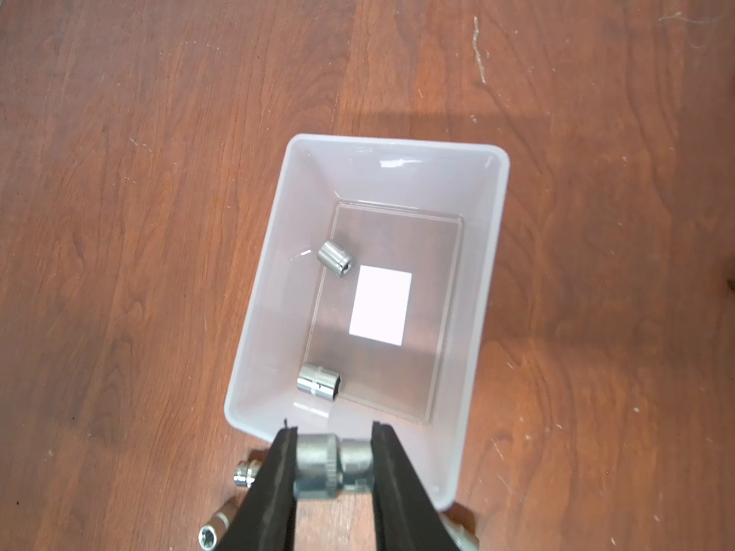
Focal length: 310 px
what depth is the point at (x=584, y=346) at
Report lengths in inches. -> Estimated at 7.6 in.
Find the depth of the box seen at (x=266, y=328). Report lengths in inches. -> The box seen at (x=266, y=328) sits about 6.6 in away.
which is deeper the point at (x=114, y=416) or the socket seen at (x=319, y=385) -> The point at (x=114, y=416).
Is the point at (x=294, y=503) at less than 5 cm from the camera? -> No.
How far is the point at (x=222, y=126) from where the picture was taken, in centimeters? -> Approximately 27.5 cm.
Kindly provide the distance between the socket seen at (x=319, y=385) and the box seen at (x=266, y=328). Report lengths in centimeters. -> They're about 5.2 cm apart.
